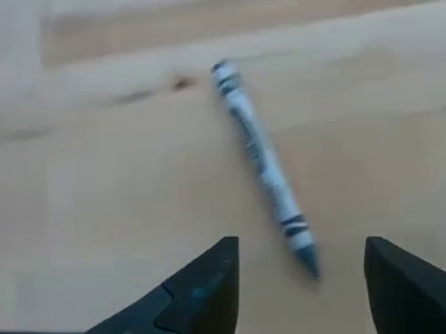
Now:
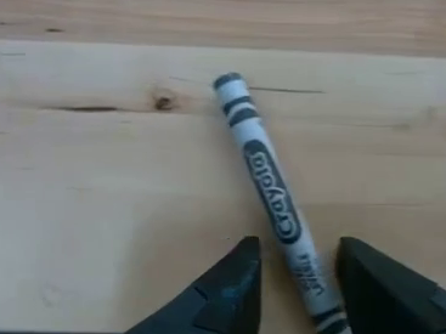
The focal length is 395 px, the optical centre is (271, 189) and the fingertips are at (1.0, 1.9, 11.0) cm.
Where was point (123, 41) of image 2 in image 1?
[147, 51]
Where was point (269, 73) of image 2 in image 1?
[247, 50]
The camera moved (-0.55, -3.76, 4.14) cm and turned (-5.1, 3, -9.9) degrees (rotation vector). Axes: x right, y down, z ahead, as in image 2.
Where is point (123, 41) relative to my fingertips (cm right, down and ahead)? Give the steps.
Same point in image 1: (147, 51)
Lens distortion: small
Corrected for the turn = (147, 51) rotated by (5.1, -3, 9.9) degrees = (149, -15)
Disparity in y = -15 - 41 = -56 px
Pixels from centre = -15 - 189 = -204 px
Depth = (focal length * move down - pixels from centre * move ahead) / disparity = (395 * (-3.76) - (-204) * 4.14) / (-56) = (-1485.2 - (-844.56)) / (-56) = -640.64 / (-56) = 11.4 cm
Right of the camera = (x - centre x) * depth / focal length = (123 - 271) * 11.4 / 395 = -4.3 cm
Down from the camera = (y - centre y) * depth / focal length = (41 - 189) * 11.4 / 395 = -4.3 cm
Offset = (right, down, depth) - fingertips = (-4.3, -4.3, 11.4) - (1.0, 1.9, 11.0) = (-5.3, -6.2, 0.4) cm
Is that point where the fingertips would close? no
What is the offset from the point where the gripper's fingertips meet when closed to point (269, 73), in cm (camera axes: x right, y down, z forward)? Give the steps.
Same point in image 1: (247, 50)
Lens distortion: small
Corrected for the turn = (247, 50) rotated by (5.1, -3, 9.9) degrees = (253, 5)
Disparity in y = 5 - 73 = -68 px
Pixels from centre = 5 - 189 = -184 px
Depth = (focal length * move down - pixels from centre * move ahead) / disparity = (395 * (-3.76) - (-184) * 4.14) / (-68) = (-1485.2 - (-761.76)) / (-68) = -723.44 / (-68) = 10.6 cm
Right of the camera = (x - centre x) * depth / focal length = (269 - 271) * 10.6 / 395 = -0.1 cm
Down from the camera = (y - centre y) * depth / focal length = (73 - 189) * 10.6 / 395 = -3.1 cm
Offset = (right, down, depth) - fingertips = (-0.1, -3.1, 10.6) - (1.0, 1.9, 11.0) = (-1.1, -5.0, -0.4) cm
Is that point where the fingertips would close? no
